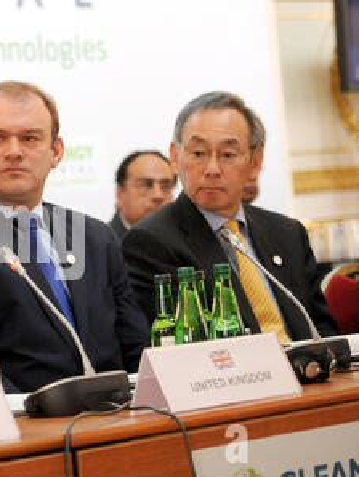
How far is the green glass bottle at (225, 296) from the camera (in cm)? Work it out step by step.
Opposite edges: (217, 263), (228, 337)
Physical size across the line of sight ≈ 12.0 cm
Size in the image = √((228 − 217)² + (337 − 263)²) = 75 px
Focal length ≈ 1900 px
Distance from the camera = focal length × physical size / size in the image = 1900 × 12.0 / 75 = 304.0 cm
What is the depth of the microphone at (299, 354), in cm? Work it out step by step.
Opposite edges: (225, 228), (309, 383)
Physical size across the line of sight ≈ 26.2 cm
Size in the image = √((309 − 225)² + (383 − 228)²) = 176 px
Distance from the camera = focal length × physical size / size in the image = 1900 × 26.2 / 176 = 282.8 cm
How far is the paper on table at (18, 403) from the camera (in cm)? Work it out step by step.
Opposite edges: (5, 395), (28, 395)
Physical size across the line of sight ≈ 3.4 cm
Size in the image = 28 − 5 = 23 px
Distance from the camera = focal length × physical size / size in the image = 1900 × 3.4 / 23 = 280.9 cm
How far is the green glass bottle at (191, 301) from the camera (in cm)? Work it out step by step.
Opposite edges: (190, 267), (190, 343)
Physical size across the line of sight ≈ 12.1 cm
Size in the image = 343 − 267 = 76 px
Distance from the camera = focal length × physical size / size in the image = 1900 × 12.1 / 76 = 302.5 cm
